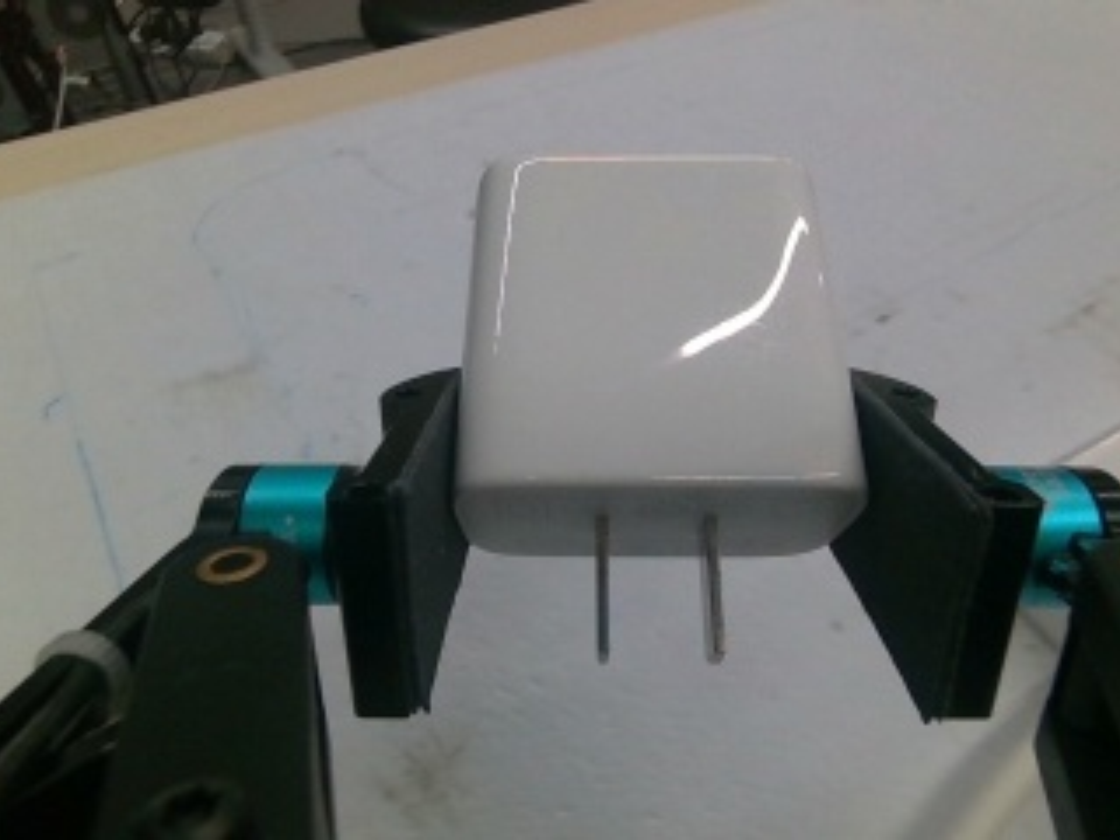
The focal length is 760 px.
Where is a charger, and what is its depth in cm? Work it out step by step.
Pixel: (659, 432)
Endpoints: (463, 407), (852, 407)
Size in the image = 852 − 463 = 389 px
True size ≈ 4.7 cm
Depth = focal length × true size / size in the image = 760 × 4.7 / 389 = 9.2 cm
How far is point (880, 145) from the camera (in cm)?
32.3
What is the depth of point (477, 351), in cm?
9.6
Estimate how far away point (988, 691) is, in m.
0.078
